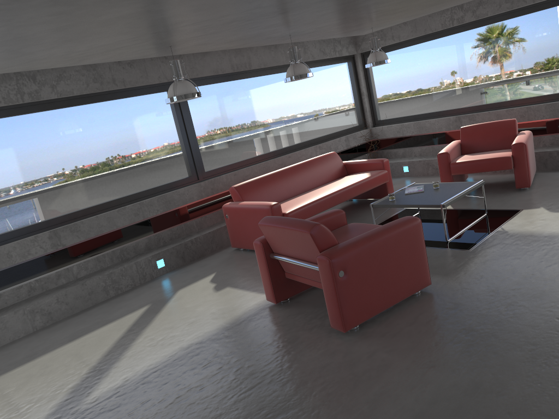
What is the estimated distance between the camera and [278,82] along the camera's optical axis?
838 centimetres

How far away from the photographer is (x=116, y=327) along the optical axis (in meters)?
4.95

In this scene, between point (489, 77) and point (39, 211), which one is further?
point (489, 77)

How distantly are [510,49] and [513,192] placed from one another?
105 inches

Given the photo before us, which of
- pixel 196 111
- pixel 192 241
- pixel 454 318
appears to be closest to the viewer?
pixel 454 318

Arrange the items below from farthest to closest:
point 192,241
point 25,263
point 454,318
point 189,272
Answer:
point 192,241 > point 189,272 > point 25,263 > point 454,318

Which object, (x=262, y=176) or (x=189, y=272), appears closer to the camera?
(x=189, y=272)

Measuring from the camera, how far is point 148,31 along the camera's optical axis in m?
4.08

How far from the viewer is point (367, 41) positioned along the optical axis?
9.36 metres

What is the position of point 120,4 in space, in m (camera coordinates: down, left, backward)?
(-1.30, 1.00, -3.06)

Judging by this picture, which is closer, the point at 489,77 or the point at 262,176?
the point at 262,176

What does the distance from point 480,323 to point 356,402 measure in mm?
1190

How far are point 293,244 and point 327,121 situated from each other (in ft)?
18.4

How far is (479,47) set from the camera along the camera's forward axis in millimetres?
8092

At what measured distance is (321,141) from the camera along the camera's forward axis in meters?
9.06

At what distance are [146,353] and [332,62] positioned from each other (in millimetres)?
6820

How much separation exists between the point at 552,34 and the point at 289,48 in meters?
4.16

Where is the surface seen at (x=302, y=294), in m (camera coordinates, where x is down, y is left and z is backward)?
(0.83, -0.23, -4.73)

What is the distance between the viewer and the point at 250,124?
7.97 m

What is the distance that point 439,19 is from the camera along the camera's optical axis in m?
8.24

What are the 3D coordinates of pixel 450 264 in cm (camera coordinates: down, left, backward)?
(53, -165, -467)

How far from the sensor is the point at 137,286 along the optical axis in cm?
612

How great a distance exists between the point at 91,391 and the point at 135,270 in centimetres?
249
